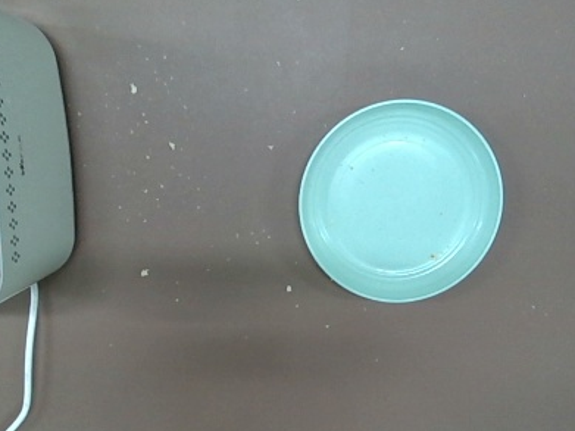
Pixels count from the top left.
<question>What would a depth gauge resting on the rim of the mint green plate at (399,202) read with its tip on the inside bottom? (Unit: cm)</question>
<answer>1.4</answer>
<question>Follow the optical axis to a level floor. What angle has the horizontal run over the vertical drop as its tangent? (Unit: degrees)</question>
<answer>8</answer>
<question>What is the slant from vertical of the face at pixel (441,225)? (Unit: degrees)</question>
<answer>88</answer>
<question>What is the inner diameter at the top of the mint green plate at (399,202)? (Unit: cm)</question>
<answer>18.6</answer>
